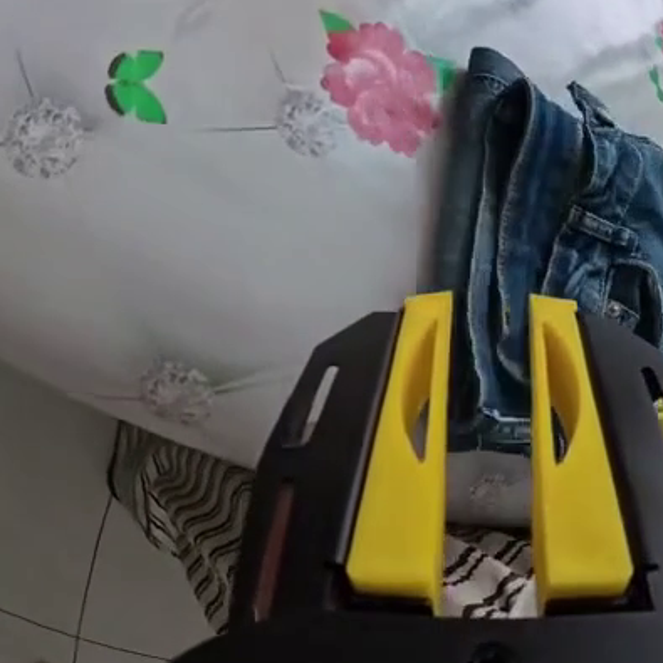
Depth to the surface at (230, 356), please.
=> Looks like 208 mm.
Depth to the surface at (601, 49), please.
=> Looks like 338 mm.
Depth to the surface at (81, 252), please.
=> Looks like 179 mm.
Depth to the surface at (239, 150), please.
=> Looks like 203 mm.
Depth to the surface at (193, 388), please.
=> Looks like 206 mm.
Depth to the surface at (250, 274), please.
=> Looks like 207 mm.
